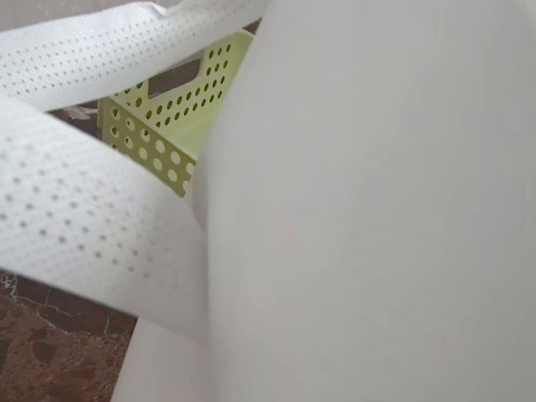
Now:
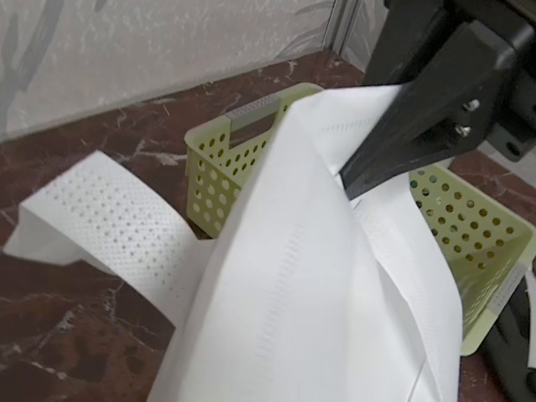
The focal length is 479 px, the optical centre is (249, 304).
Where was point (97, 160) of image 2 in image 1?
moved
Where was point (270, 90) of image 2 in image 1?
hidden
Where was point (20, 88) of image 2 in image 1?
out of view
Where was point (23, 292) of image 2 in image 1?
out of view
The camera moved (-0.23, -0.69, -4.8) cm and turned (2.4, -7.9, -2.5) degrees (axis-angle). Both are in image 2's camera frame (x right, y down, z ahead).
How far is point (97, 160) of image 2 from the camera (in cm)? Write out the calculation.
Match in image 1: it moved, so can't triangulate
Depth ≈ 13.2 cm
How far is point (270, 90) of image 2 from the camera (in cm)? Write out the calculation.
Match in image 1: hidden, so can't triangulate
Depth ≈ 69.2 cm
